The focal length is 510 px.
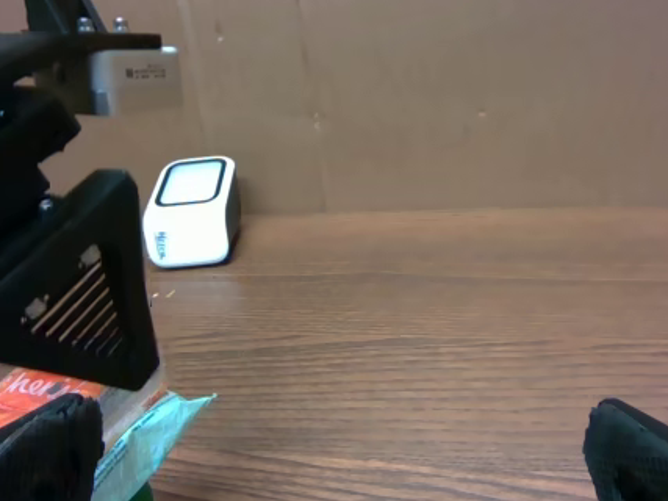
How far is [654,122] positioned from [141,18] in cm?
58.7

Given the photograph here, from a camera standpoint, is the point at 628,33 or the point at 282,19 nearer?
the point at 628,33

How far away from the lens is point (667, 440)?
7.3 cm

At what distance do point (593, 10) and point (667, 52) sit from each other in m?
0.085

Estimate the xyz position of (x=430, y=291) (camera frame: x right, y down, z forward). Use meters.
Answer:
(0.089, 0.038, 0.461)

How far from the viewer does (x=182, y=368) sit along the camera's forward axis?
406 millimetres

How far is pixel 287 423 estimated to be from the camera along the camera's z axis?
342 millimetres

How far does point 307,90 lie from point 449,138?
175 millimetres

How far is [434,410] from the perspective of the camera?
0.336 metres

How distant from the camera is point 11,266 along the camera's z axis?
148 mm

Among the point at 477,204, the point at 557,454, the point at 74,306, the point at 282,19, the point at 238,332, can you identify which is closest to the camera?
the point at 74,306

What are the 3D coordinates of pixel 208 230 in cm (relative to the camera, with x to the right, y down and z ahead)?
(-13.1, -2.1, 53.5)

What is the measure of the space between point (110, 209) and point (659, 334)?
38.5 cm

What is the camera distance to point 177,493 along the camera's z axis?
304 millimetres

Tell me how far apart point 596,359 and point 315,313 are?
22.6 cm

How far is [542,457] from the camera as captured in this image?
29.4 centimetres

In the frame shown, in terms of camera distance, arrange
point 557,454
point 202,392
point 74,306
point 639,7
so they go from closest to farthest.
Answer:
point 74,306 < point 557,454 < point 202,392 < point 639,7

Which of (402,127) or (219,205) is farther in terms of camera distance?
(402,127)

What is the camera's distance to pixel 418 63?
54.7 cm

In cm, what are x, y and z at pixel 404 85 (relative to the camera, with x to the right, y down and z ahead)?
(7.9, -18.5, 56.1)

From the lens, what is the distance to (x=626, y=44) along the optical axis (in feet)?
1.616

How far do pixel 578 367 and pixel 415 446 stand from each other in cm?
13.5

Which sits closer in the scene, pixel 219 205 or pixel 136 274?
pixel 136 274
